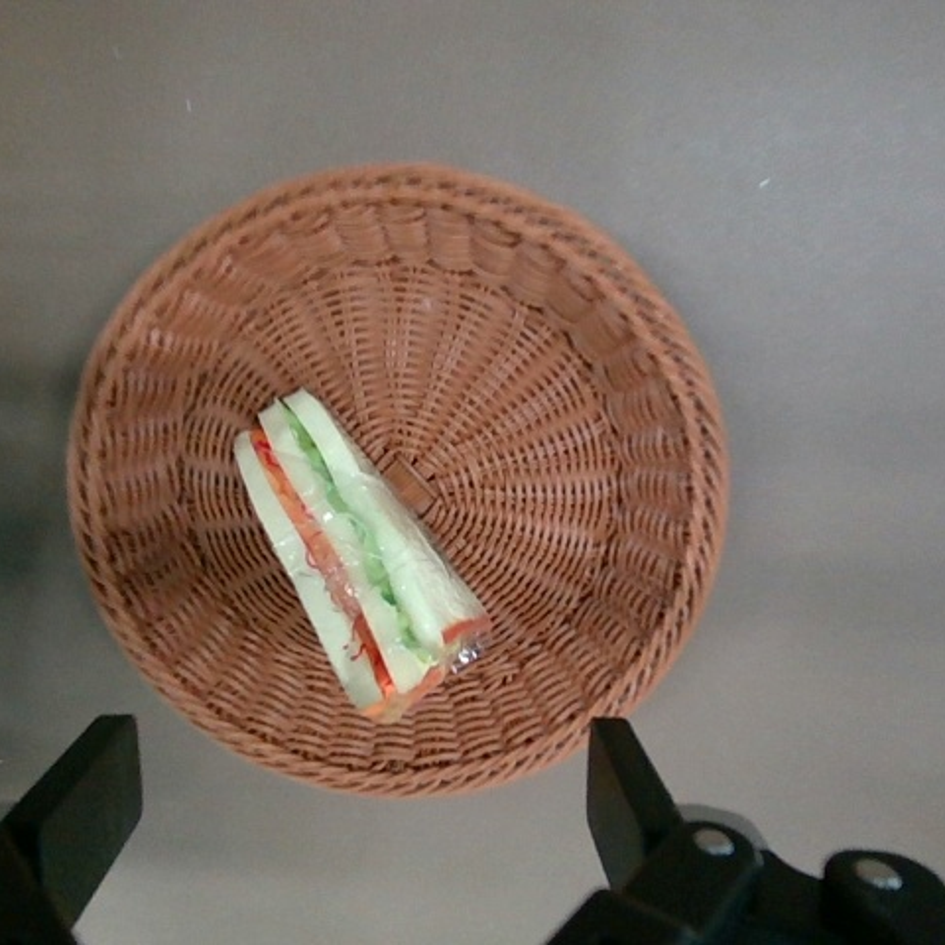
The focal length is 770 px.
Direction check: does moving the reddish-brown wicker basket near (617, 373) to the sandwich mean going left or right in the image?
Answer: left
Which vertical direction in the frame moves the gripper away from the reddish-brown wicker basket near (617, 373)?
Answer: down
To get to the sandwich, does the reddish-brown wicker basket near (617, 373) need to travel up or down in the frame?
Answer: down
